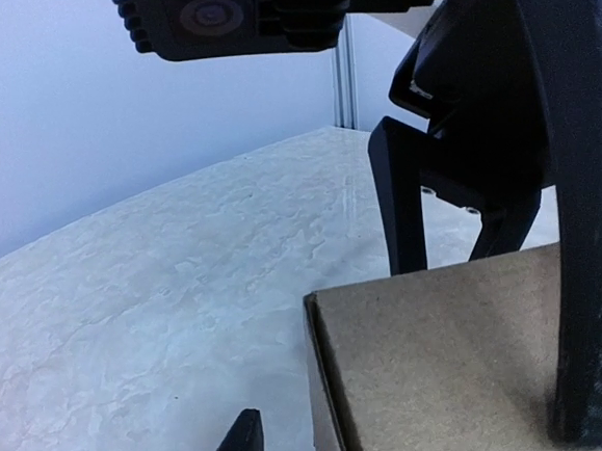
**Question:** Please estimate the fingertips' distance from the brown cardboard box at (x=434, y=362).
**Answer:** 53 mm from the fingertips.

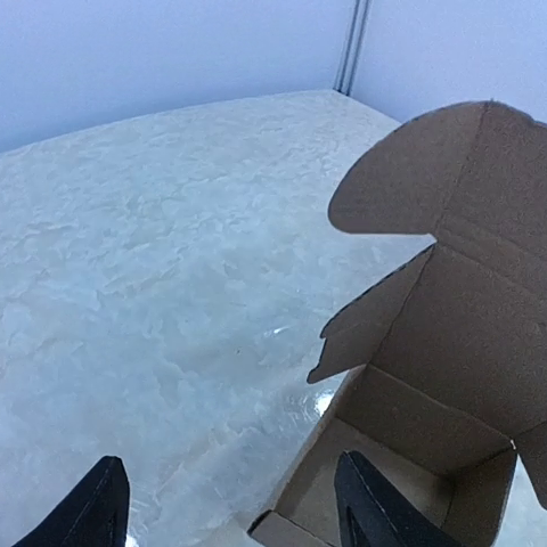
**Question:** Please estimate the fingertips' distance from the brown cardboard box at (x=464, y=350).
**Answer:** 129 mm from the fingertips.

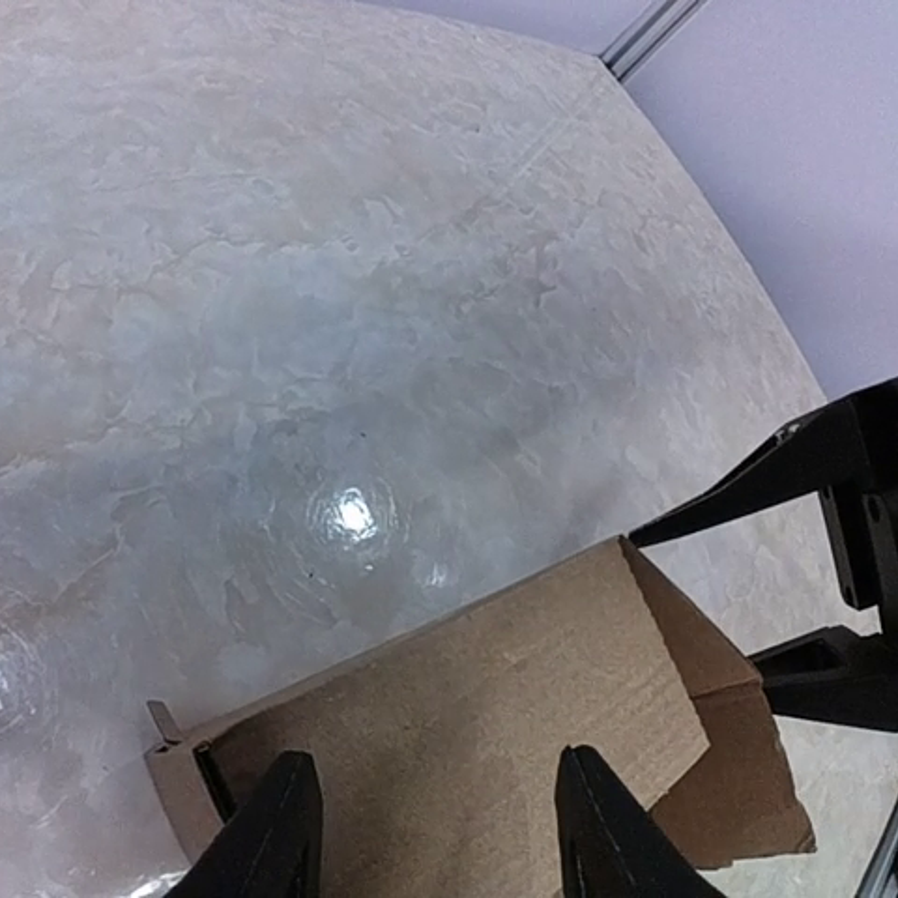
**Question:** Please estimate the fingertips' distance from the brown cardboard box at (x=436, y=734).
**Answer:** 18 mm from the fingertips.

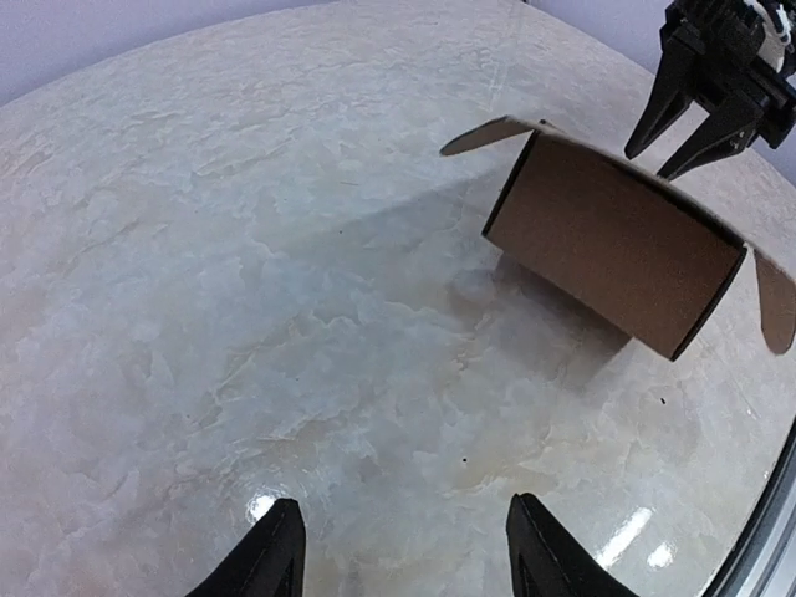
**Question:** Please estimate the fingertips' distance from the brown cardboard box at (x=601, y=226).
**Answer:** 150 mm from the fingertips.

